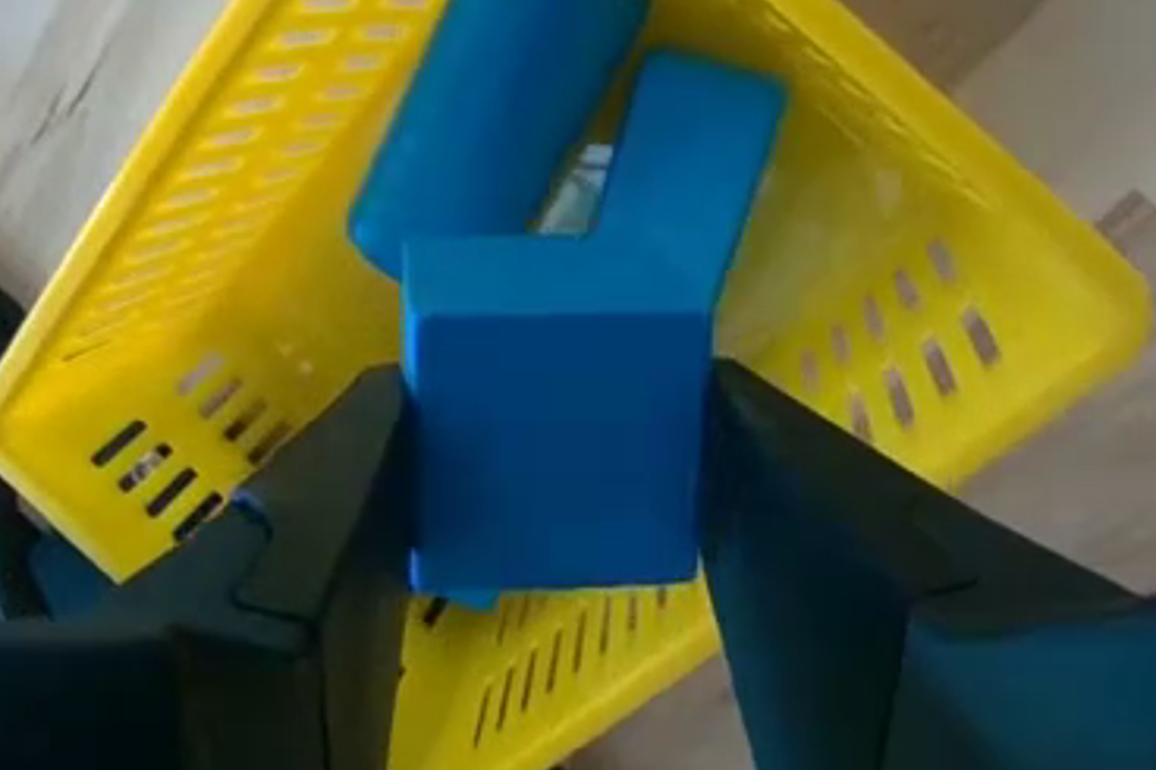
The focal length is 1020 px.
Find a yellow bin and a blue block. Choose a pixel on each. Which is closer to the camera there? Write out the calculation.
Yellow bin: at (934, 306), depth ≈ 15.4 cm
Blue block: at (557, 325), depth ≈ 9.3 cm
Compare the depths: 9.3 < 15.4
Answer: blue block
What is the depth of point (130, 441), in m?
0.21
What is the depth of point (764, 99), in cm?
16.2
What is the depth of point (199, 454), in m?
0.21
